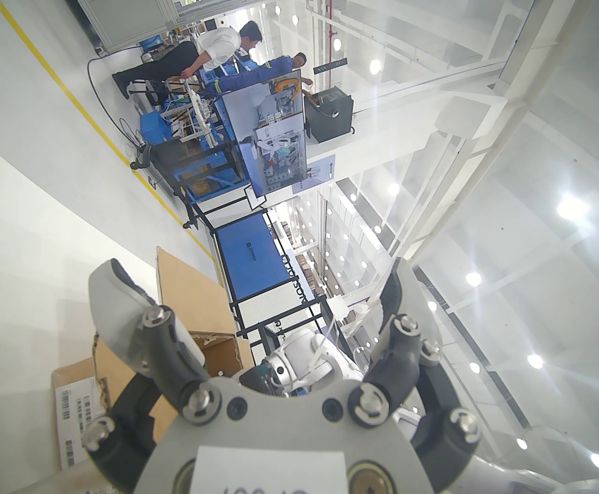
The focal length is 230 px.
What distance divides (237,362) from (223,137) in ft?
10.829

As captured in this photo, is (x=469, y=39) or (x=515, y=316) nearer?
(x=469, y=39)

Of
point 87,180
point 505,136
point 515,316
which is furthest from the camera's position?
point 515,316

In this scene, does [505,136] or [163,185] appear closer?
[163,185]

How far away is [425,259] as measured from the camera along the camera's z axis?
8177 millimetres

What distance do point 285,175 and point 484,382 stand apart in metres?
9.692

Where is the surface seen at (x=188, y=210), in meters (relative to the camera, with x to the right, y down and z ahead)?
(-1.346, -0.557, 3.074)

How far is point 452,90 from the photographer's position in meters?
3.932

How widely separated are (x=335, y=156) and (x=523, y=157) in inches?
186.52

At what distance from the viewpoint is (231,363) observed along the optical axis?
53.5 cm

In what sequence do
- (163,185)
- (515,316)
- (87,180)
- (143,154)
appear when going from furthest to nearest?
(515,316), (163,185), (143,154), (87,180)

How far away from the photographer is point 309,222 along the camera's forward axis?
7.257m

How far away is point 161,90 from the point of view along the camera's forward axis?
3.230 m

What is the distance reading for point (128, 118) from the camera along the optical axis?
2430mm

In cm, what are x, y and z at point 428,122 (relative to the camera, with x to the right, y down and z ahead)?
(270.1, -244.6, 410.0)

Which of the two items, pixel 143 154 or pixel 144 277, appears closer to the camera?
pixel 144 277

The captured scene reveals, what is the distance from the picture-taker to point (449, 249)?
291.22 inches

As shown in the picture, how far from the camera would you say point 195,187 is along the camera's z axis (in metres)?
3.380

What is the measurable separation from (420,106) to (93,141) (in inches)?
188.23

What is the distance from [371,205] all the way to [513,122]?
380.8 cm

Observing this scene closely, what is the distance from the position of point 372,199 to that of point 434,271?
3626mm

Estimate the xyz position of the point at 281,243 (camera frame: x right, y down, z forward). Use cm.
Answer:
(-7.5, -12.3, 391.9)

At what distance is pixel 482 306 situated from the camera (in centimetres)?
718.1
